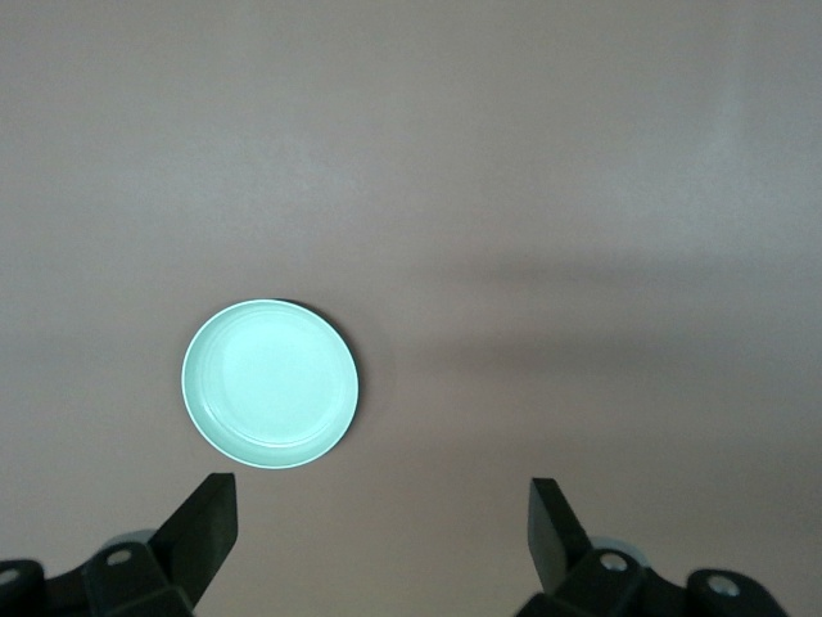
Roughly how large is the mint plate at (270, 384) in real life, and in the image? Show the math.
Actual size ≈ 19.9 cm
Edges: (181, 384), (357, 384)
Size in the image = 357 − 181 = 176 px
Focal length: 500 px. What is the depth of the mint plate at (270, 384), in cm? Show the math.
Distance = focal length × actual size ÷ size in the image = 500 × 19.9 ÷ 176 = 56.5 cm
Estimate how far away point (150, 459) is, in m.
0.60
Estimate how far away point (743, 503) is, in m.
0.61
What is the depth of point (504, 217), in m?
0.55
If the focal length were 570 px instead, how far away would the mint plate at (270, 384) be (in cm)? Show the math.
Distance = focal length × actual size ÷ size in the image = 570 × 19.9 ÷ 176 = 64.4 cm
